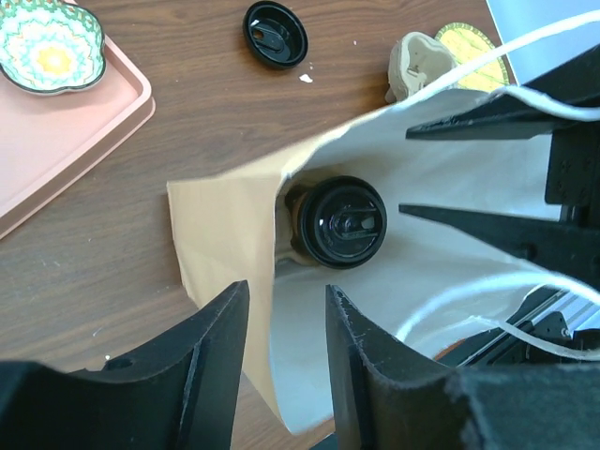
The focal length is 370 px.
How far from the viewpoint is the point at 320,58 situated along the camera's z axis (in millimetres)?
518

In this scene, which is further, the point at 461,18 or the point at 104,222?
the point at 461,18

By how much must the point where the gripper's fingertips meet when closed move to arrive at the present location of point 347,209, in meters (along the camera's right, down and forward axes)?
(0.043, -0.040, 0.165)

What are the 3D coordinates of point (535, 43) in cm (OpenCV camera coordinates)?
(45.7, -36.7, 71.8)

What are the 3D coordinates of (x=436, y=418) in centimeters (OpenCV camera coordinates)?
(1.3, 1.9, 3.7)

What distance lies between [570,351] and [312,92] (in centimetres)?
53.0

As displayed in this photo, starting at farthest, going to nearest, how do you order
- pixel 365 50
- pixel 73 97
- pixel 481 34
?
pixel 481 34
pixel 365 50
pixel 73 97

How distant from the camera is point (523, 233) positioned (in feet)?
0.519

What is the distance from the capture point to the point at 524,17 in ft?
2.362

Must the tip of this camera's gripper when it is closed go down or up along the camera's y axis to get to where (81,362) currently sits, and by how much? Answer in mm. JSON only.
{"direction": "down", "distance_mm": 105}

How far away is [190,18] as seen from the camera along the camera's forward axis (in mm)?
446

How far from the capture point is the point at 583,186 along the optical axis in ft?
0.543

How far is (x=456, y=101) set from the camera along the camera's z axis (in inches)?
7.58

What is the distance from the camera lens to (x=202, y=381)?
0.078 meters

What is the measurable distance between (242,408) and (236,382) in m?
0.325

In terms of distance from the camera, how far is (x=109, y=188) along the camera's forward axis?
1.249ft

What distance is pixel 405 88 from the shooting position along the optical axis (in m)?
0.493

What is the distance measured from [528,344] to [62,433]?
691 mm

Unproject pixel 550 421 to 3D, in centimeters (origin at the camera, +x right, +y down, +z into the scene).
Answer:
(2.1, 1.7, 3.1)

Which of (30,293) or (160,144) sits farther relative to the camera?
(160,144)

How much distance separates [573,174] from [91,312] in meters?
0.402

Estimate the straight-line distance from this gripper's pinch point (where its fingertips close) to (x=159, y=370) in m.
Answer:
0.087

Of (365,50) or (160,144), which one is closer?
(160,144)

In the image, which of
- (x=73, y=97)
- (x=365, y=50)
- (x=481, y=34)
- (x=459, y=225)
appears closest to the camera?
(x=459, y=225)

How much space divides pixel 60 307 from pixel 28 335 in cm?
3.3

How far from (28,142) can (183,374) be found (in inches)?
15.14

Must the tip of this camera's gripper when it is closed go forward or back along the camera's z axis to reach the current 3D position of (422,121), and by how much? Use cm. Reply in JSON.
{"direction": "forward", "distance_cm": 6.6}
